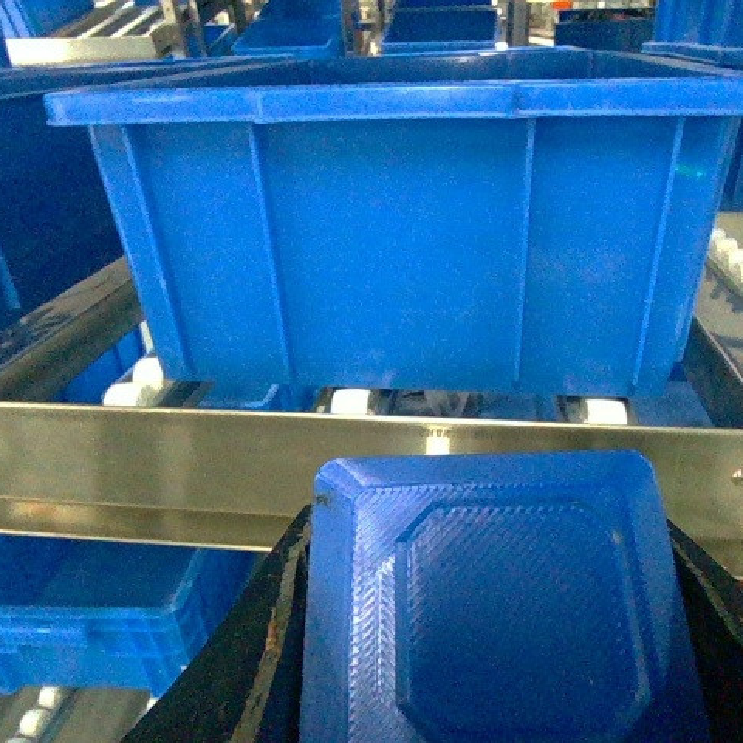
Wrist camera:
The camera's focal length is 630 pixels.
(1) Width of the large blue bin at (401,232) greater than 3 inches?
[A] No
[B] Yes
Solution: [B]
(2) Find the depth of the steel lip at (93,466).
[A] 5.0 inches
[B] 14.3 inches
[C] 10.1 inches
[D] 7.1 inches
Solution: [B]
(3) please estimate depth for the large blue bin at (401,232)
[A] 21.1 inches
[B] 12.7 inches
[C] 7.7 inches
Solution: [B]
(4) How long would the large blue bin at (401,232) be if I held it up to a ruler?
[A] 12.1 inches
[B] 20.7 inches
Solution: [A]
